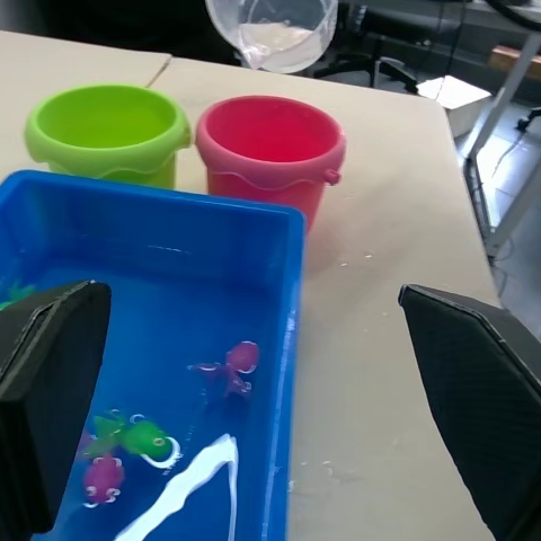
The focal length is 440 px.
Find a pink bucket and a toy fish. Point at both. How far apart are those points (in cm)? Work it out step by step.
Pink bucket: at (271, 149), depth ≈ 38.1 cm
Toy fish: at (105, 473), depth ≈ 21.4 cm
Difference in the image plane ≈ 22.3 cm
Depth difference = 38.1 − 21.4 = 16.7 cm
Total distance = √(difference in the image plane² + depth difference²) = √(22.3² + 16.7²) = 27.9 cm
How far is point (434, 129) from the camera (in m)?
0.580
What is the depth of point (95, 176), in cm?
30.4
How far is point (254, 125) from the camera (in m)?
0.371
